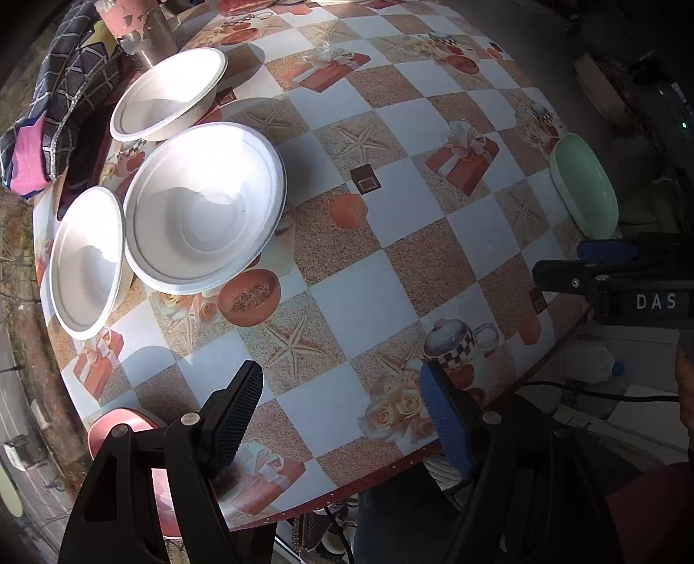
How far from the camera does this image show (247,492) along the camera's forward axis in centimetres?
20.0

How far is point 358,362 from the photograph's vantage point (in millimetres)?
212

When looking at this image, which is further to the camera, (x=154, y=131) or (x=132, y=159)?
(x=132, y=159)

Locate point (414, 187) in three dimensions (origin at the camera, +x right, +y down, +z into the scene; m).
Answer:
(0.066, -0.098, 0.221)

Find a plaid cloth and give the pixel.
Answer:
(65, 86)

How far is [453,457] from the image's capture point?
0.07 metres

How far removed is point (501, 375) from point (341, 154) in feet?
0.85

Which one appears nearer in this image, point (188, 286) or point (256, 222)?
point (188, 286)

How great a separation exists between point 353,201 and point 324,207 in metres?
0.03

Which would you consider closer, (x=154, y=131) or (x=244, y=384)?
(x=244, y=384)

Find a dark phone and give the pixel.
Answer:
(84, 143)

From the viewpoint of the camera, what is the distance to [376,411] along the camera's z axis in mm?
212

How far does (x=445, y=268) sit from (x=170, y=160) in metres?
0.26

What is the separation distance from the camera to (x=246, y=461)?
7.93 inches

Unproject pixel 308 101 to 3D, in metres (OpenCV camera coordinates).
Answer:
(-0.032, -0.194, 0.215)

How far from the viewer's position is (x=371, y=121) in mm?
220

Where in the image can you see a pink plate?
(105, 431)

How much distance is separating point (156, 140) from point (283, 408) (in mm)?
291

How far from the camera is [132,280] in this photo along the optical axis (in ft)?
0.64

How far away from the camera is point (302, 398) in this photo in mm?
208

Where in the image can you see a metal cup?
[143,34]
